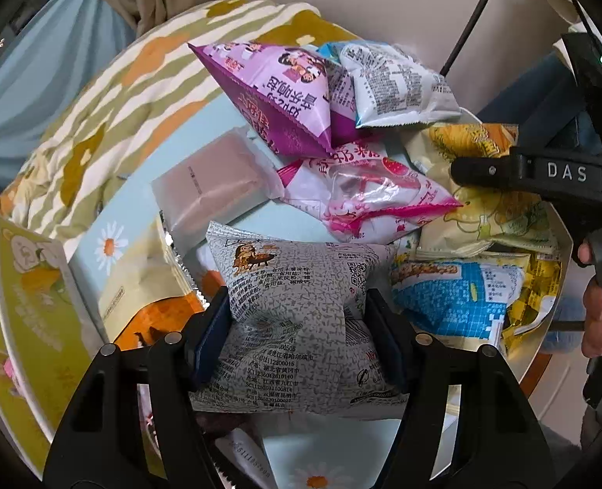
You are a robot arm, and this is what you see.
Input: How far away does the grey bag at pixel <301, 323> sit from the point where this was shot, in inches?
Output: 3.3 in
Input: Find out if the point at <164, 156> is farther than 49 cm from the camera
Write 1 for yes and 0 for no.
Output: 0
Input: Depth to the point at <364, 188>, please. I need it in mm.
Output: 132 mm
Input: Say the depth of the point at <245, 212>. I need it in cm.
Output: 18.1 cm
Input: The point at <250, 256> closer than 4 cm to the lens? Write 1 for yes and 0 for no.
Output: 0
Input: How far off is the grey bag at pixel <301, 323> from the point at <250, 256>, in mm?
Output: 38 mm
